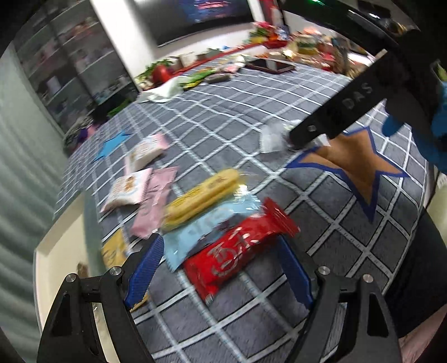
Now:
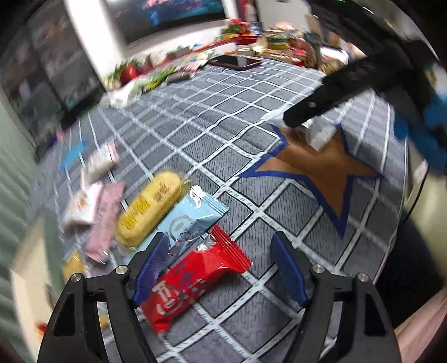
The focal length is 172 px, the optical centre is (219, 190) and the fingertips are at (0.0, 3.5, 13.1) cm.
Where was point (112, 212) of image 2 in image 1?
[163, 194]
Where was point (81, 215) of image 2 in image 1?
[128, 197]
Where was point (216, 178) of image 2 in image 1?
[266, 168]
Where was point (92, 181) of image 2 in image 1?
[138, 167]
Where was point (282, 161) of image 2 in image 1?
[321, 156]
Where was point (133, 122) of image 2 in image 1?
[178, 116]
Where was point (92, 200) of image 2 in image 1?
[140, 183]
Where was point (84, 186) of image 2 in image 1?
[129, 172]
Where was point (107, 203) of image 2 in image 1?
[158, 186]
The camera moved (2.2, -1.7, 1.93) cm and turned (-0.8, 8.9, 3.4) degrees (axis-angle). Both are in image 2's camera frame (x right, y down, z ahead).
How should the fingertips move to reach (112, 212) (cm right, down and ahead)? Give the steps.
Same point in image 1: (163, 194)
Lens distortion: too large to triangulate
Depth by eye: about 15.2 cm
Right of the camera: about -11.1 cm
Down from the camera: about 2.2 cm
Offset = (right, down, depth) - fingertips = (-11.1, 2.2, 15.2) - (0.0, 3.5, 13.1) = (-11.1, -1.3, 2.1) cm
Between the fingers? no
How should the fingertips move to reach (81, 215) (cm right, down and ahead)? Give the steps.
Same point in image 1: (128, 197)
Lens distortion: too large to triangulate
Depth by eye: about 15.1 cm
Right of the camera: about -16.1 cm
Down from the camera: about 2.9 cm
Offset = (right, down, depth) - fingertips = (-16.1, 2.9, 15.1) - (0.0, 3.5, 13.1) = (-16.1, -0.6, 2.0) cm
Between the fingers? no
